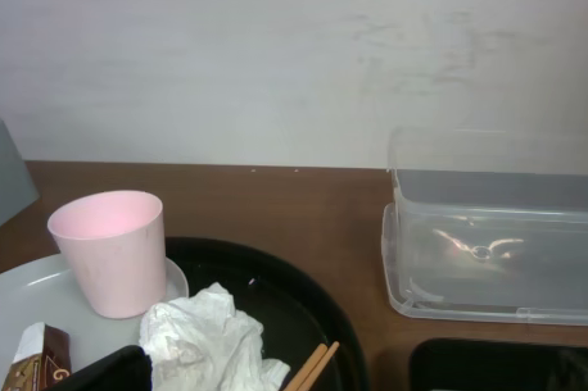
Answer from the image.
**camera to the pink cup at (123, 213) distance pls**
around 34.2 centimetres

**What's the overall length of the pink cup at (123, 213)?**
around 10.0 centimetres

**how far away is the pink cup at (123, 213) from the grey-white plate at (32, 295)**
around 11.0 centimetres

